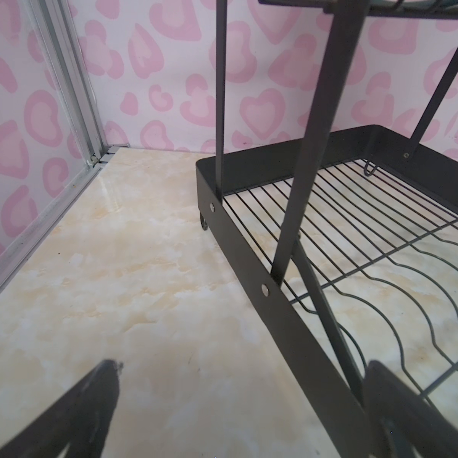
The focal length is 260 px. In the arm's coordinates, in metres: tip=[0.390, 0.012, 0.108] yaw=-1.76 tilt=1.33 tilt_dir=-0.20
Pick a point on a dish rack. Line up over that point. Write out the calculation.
Dish rack: at (452, 279)
Where the gripper would land: (230, 443)
Gap right in the image ~ 0.219 m
Gap up in the image ~ 0.123 m
Image right, in the arm's axes = (cos(yaw), sin(yaw)) = (cos(-1.76), sin(-1.76)) = (-0.188, -0.982)
Image up, in the arm's axes = (-sin(yaw), cos(yaw)) = (0.982, -0.188)
Move = gap right * image right + gap up * image up = 0.219 * (-0.188, -0.982) + 0.123 * (0.982, -0.188) = (0.080, -0.238) m
New position = tip + move = (0.390, 0.012) + (0.080, -0.238) = (0.470, -0.226) m
Length of the move = sqrt(0.080**2 + (-0.238)**2) = 0.251 m
Lined up before moving (within 0.02 m)? 0.251 >= 0.02, so no
